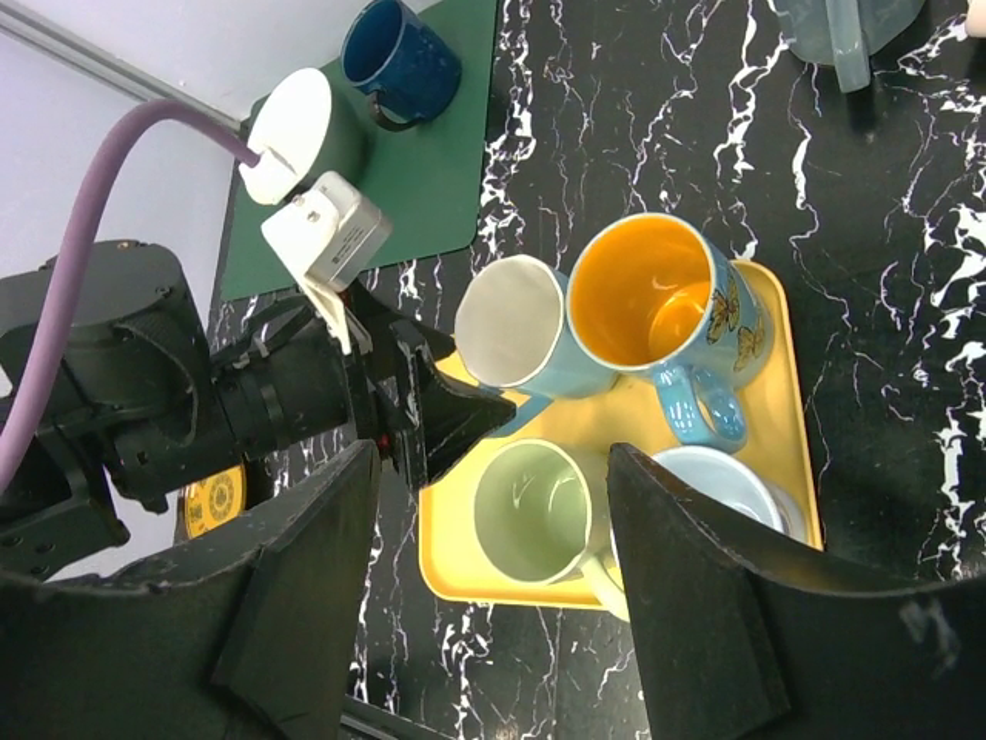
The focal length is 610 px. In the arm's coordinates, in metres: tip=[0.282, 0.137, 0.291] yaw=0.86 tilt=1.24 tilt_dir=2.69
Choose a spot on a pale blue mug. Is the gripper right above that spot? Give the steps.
Pale blue mug: at (515, 339)
Where the gripper would land: (781, 509)
Gap right in the picture ≈ -0.112 m
Gap up in the picture ≈ 0.102 m
Picture right, in the arm's axes = (cos(yaw), sin(yaw)) = (cos(0.86), sin(0.86)) = (0.652, 0.758)
Picture up, in the arm's axes = (-sin(yaw), cos(yaw)) = (-0.758, 0.652)
Move = gap right * picture right + gap up * picture up = -0.112 * (0.652, 0.758) + 0.102 * (-0.758, 0.652) = (-0.150, -0.018) m
Goal = tip + move = (0.282, 0.137) + (-0.150, -0.018) = (0.132, 0.119) m
Length of the move = sqrt((-0.150)^2 + (-0.018)^2) = 0.151 m
Lined up (within 0.02 m)? 0.151 >= 0.02, so no
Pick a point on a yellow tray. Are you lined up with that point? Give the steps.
Yellow tray: at (624, 415)
Where the gripper would land: (781, 509)
Gap right in the picture ≈ -0.095 m
Gap up in the picture ≈ 0.071 m
Picture right, in the arm's axes = (cos(yaw), sin(yaw)) = (cos(0.86), sin(0.86)) = (0.652, 0.758)
Picture up, in the arm's axes = (-sin(yaw), cos(yaw)) = (-0.758, 0.652)
Move = gap right * picture right + gap up * picture up = -0.095 * (0.652, 0.758) + 0.071 * (-0.758, 0.652) = (-0.116, -0.026) m
Goal = tip + move = (0.282, 0.137) + (-0.116, -0.026) = (0.166, 0.111) m
Length of the move = sqrt((-0.116)^2 + (-0.026)^2) = 0.119 m
Lined up (within 0.02 m)? 0.119 >= 0.02, so no
